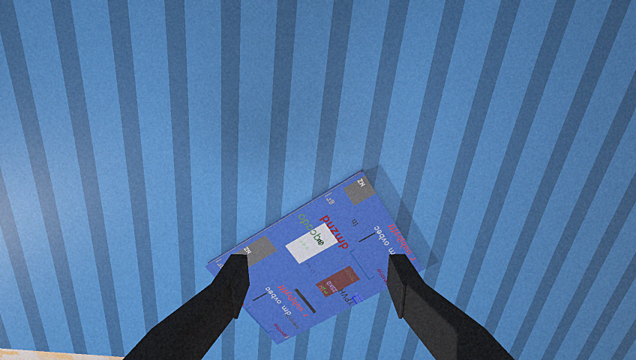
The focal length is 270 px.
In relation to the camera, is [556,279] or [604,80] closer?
[604,80]

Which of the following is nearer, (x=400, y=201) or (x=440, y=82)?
(x=440, y=82)

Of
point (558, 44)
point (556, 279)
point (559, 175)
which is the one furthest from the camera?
point (556, 279)

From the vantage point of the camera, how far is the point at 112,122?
282 millimetres

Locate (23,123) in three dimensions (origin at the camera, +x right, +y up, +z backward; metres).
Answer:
(-0.306, 0.059, -0.281)

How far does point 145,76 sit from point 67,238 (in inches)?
8.74

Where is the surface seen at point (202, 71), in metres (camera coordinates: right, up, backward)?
(-0.114, 0.107, -0.267)

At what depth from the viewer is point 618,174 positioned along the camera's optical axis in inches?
12.04

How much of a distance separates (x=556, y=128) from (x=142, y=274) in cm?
50.9

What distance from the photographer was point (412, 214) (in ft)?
1.045

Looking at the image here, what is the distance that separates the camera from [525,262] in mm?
342

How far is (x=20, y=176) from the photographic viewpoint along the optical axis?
0.981 feet

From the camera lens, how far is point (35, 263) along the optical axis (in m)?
0.334

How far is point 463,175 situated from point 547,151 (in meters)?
0.091

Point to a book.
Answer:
(319,259)

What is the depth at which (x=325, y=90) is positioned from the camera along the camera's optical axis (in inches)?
10.78

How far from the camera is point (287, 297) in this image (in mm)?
343

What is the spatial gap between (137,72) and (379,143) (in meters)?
0.254
